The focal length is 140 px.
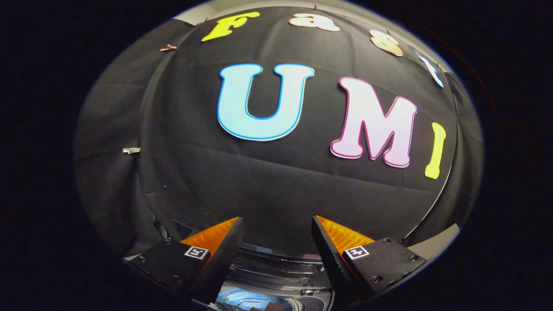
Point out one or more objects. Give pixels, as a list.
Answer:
- washing machine (276, 268)

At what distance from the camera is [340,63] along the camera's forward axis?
1.113ft

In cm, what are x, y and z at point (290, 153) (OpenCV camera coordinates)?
(3.3, -2.8, 43.4)

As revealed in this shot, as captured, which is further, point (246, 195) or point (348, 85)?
point (246, 195)

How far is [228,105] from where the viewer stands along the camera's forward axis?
16.63 inches

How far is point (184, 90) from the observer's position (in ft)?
1.41

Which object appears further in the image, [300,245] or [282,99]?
[300,245]

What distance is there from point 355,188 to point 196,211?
69.2 centimetres

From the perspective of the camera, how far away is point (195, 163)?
48.9 cm

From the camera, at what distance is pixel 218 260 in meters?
0.06

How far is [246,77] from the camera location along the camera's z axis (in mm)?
392

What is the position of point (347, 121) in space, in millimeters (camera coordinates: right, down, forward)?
(208, -141, 388)

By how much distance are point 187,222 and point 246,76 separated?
2.798 feet

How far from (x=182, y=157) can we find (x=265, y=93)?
440 millimetres

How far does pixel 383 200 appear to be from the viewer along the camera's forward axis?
42.3 centimetres

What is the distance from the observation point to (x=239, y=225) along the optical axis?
126mm

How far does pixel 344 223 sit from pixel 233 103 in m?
0.65
